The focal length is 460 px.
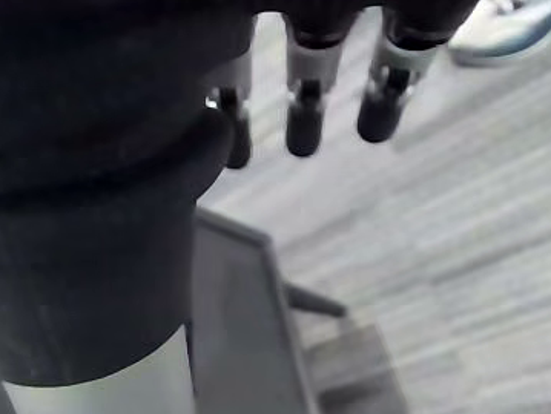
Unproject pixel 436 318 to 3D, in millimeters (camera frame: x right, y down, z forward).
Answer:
(223, 153, 649)

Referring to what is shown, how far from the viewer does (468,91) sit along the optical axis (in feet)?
2.295

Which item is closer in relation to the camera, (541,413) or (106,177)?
(106,177)

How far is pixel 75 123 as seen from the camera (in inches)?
2.59

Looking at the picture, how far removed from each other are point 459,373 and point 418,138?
34.3cm

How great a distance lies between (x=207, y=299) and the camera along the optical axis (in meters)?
0.438

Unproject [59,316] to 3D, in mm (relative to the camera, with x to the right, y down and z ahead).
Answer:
(-40, 21, 87)

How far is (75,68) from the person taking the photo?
55 millimetres

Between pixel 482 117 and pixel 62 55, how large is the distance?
0.716 meters

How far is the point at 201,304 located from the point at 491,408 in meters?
0.404

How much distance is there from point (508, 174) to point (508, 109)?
0.312ft

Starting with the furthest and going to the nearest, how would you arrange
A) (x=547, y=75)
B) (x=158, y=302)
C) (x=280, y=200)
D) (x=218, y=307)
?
(x=280, y=200) → (x=547, y=75) → (x=218, y=307) → (x=158, y=302)

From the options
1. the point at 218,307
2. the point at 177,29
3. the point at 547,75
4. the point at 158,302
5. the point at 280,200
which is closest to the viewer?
the point at 177,29

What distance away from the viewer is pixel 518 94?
658mm

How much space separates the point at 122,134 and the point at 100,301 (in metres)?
0.035

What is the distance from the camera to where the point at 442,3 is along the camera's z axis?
0.109m

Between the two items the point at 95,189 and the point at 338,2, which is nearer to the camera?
the point at 95,189

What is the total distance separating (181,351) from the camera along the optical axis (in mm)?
114

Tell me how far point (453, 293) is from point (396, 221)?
0.134 metres

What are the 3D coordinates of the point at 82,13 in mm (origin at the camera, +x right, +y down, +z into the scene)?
(-22, -22, 52)

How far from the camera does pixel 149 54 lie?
65mm

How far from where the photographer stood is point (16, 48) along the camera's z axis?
49 millimetres

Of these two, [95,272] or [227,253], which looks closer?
[95,272]
